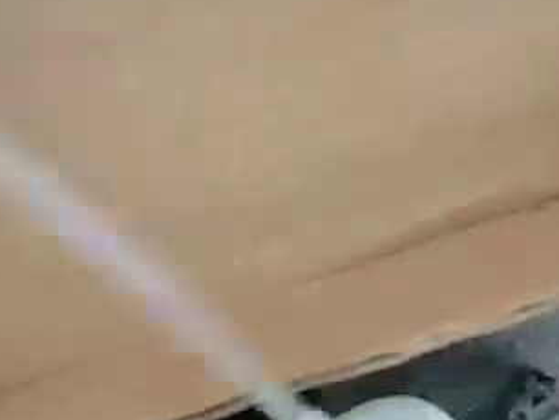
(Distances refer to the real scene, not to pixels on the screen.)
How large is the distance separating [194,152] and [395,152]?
0.094 feet

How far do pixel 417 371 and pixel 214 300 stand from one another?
3.2 centimetres

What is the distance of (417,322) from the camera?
0.287ft

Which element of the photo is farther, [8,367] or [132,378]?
[8,367]

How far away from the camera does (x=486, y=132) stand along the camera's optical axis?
0.373ft

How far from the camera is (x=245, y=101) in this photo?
118mm

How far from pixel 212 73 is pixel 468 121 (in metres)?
0.036

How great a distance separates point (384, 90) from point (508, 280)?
3.7 cm

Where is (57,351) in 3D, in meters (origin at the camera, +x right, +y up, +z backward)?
(-0.033, -0.021, -0.127)

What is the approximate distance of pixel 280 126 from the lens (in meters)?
0.118

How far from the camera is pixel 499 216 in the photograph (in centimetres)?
11.5

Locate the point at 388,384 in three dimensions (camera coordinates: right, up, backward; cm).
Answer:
(1.6, -2.6, -12.2)

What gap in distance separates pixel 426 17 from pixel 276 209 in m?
0.034

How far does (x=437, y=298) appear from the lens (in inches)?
3.64

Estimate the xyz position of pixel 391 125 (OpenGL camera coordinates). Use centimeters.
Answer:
(1.6, 1.2, -11.5)

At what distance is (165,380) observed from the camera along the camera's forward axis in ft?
0.336

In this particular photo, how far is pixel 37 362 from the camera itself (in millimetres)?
128

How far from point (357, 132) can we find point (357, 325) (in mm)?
33

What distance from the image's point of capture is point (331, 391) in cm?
12.4
